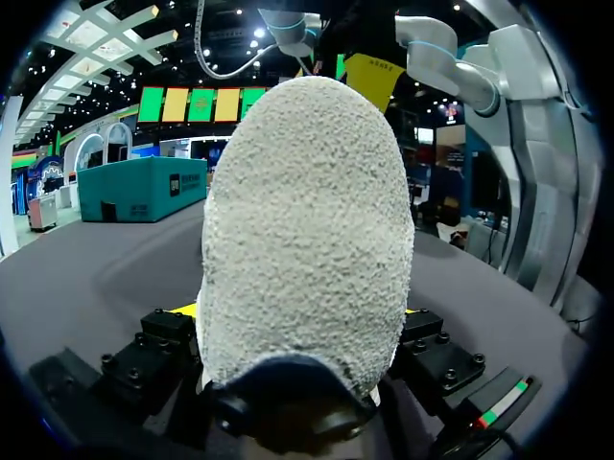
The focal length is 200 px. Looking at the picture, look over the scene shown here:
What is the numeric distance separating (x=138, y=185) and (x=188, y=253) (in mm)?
244

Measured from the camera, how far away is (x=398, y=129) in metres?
2.270

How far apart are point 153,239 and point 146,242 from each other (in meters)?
0.019

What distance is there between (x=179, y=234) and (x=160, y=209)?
134 millimetres

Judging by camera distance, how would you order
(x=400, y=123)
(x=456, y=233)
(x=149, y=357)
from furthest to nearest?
(x=400, y=123) → (x=456, y=233) → (x=149, y=357)

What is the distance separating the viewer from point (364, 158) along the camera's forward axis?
53 millimetres

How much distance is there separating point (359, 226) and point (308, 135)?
0.029m

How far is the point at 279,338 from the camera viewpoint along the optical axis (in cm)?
4.8

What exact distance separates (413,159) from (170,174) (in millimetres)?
2958

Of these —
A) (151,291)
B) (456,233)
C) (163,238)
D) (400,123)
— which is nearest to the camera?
(151,291)

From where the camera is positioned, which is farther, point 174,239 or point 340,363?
point 174,239

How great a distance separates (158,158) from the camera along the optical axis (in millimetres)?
339

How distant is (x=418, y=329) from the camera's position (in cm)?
6.4

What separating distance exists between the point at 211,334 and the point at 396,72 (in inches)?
5.24

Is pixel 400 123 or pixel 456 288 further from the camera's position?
pixel 400 123

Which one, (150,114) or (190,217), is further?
(150,114)

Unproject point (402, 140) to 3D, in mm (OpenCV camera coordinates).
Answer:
(1408, -1196, 2322)

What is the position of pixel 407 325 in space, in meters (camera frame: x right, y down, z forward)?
(0.045, 0.040, 0.068)

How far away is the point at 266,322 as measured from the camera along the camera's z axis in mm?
48

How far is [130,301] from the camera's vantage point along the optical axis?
0.125 meters

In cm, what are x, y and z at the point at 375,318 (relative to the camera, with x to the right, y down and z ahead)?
(2.2, 2.6, 5.1)

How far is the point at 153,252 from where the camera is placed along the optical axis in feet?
0.743

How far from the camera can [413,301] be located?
0.530ft
